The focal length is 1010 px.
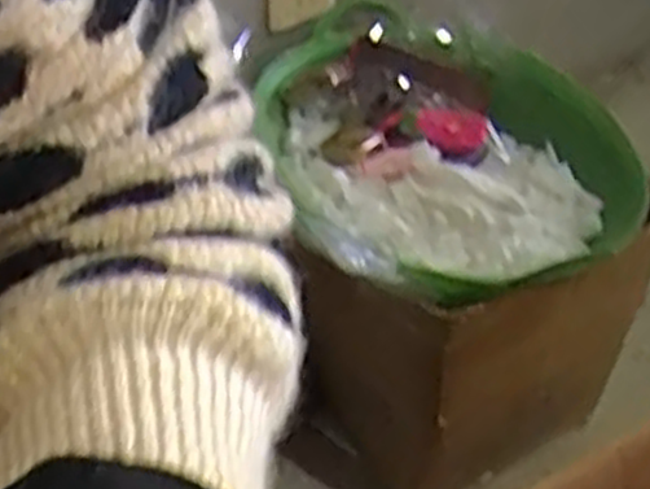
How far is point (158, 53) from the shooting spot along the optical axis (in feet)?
0.938

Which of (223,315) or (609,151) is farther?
(609,151)

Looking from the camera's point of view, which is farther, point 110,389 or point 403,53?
point 403,53

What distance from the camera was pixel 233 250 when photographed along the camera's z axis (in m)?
0.299

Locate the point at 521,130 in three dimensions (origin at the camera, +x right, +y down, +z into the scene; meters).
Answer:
(0.216, -0.125, 1.107)

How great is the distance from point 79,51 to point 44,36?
0.049ft

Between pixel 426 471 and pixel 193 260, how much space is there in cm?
74.4

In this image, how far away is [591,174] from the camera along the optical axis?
102.9 cm

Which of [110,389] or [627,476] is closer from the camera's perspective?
[110,389]

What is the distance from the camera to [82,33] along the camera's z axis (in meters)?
0.257

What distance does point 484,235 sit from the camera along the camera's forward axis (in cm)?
93.0

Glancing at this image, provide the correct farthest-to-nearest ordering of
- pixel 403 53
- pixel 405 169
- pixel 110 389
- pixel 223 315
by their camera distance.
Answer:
pixel 403 53
pixel 405 169
pixel 223 315
pixel 110 389

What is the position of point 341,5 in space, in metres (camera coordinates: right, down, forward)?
(0.018, -0.256, 1.096)

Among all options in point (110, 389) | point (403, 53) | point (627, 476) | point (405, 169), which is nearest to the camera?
point (110, 389)

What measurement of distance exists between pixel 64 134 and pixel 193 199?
42 millimetres

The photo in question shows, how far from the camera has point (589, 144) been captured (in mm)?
1030

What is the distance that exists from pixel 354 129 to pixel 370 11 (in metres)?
0.146

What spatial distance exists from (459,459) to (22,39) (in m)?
0.838

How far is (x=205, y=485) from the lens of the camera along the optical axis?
0.232 metres

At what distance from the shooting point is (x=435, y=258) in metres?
0.910

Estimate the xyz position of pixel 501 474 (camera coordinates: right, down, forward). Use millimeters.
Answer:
(195, 253, 1103)

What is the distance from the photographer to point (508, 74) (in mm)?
1096

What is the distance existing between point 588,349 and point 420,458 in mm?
253
